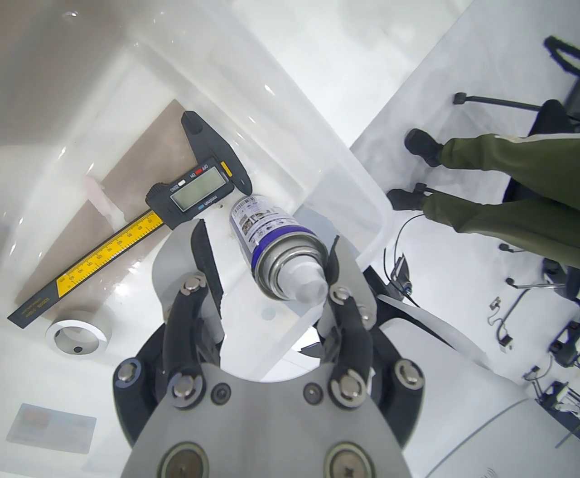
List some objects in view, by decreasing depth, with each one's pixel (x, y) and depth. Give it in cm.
white tape roll: [76, 334]; 19.3 cm
digital caliper: [218, 171]; 16.1 cm
brown cardboard sheet: [163, 153]; 16.0 cm
clear plastic bin: [81, 82]; 12.9 cm

